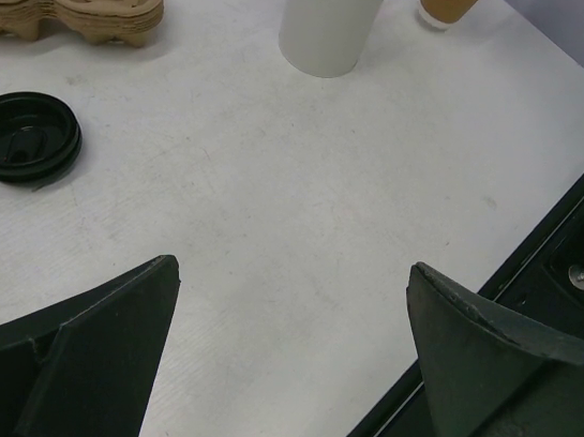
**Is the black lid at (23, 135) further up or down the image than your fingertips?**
The black lid at (23, 135) is further up in the image.

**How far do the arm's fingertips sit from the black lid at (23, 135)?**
It's 35.7 cm.

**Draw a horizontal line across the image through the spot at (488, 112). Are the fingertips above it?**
No.

